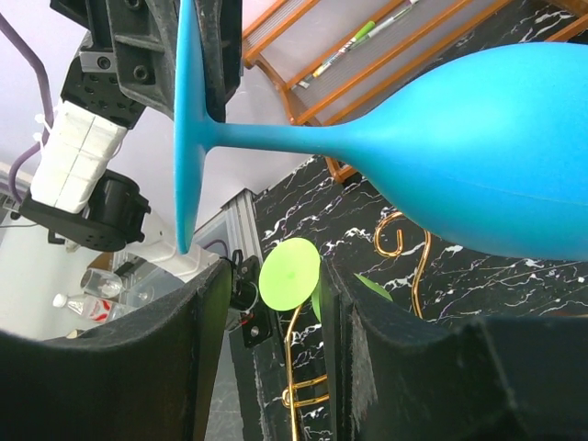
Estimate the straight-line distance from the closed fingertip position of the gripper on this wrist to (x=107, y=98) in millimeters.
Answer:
224

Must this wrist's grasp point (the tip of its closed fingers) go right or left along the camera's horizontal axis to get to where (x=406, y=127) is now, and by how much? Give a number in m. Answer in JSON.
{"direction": "right", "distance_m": 0.044}

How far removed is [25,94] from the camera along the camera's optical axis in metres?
0.67

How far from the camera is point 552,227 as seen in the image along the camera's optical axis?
0.11 meters

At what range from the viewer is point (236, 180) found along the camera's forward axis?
0.93 m

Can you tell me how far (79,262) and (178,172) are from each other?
2.49 meters

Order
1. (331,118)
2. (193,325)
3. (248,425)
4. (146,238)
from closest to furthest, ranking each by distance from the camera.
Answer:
(193,325) < (146,238) < (248,425) < (331,118)

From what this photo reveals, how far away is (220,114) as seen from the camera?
132 millimetres

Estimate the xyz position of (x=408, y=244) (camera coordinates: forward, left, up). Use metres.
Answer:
(0.599, -0.189, -0.035)

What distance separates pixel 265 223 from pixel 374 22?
0.47 m

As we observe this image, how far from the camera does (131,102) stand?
0.925 ft

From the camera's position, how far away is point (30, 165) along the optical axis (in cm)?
76.8

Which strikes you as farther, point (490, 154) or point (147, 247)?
point (147, 247)

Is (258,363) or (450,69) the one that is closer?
(450,69)

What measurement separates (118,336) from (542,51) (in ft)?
0.46

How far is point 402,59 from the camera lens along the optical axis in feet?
2.44

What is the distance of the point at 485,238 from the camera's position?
0.394 ft

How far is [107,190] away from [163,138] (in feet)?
1.23

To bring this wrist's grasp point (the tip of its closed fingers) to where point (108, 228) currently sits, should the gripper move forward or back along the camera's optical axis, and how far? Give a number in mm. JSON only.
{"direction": "forward", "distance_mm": 294}

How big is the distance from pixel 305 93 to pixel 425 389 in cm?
71.5

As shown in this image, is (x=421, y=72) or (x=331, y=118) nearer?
(x=421, y=72)

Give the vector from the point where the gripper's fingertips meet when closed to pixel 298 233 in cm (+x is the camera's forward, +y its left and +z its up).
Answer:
(62.1, -1.5, -0.4)

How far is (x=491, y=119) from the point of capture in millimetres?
105

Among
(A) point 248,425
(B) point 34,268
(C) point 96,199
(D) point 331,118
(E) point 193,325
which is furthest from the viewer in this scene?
(B) point 34,268

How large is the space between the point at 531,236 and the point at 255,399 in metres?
0.65

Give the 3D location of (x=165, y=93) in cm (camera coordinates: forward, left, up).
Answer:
(16.5, 5.9, 6.0)

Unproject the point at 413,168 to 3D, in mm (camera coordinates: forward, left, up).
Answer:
(114, -38, 18)
